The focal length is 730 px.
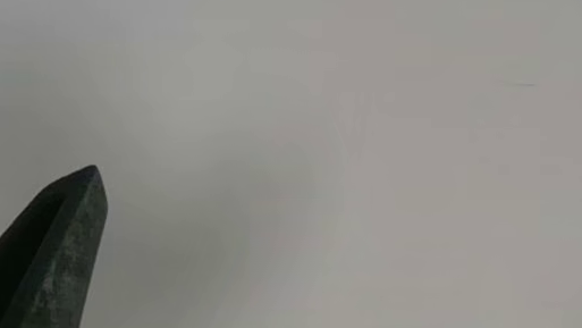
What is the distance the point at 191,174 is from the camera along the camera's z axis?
0.339m

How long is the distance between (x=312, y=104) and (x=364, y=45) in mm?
39

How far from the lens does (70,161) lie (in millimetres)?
348

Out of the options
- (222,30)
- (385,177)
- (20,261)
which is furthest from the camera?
(222,30)

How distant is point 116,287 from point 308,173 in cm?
10.0

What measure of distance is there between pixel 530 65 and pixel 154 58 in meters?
0.178

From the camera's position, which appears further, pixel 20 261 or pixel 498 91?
pixel 498 91

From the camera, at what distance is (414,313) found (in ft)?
1.009

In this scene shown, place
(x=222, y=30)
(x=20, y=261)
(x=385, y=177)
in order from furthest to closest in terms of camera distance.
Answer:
1. (x=222, y=30)
2. (x=385, y=177)
3. (x=20, y=261)

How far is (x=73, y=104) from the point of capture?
1.171 feet

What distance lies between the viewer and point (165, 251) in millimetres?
329

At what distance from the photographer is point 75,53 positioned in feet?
1.201

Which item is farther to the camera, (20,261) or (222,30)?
(222,30)

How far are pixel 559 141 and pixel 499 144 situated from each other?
0.027m

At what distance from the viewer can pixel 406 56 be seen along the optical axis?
347 millimetres

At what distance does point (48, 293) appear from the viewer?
9.5 centimetres

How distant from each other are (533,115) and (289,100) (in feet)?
0.368

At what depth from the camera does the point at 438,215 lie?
0.320 meters

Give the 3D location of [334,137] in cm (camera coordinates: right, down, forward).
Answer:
(2.0, -1.2, 33.8)

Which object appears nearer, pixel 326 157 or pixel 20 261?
pixel 20 261

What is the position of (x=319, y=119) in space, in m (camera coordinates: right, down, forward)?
(0.014, -0.020, 0.341)

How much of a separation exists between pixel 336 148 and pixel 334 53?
47 millimetres

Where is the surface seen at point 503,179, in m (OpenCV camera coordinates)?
(0.095, 0.007, 0.323)
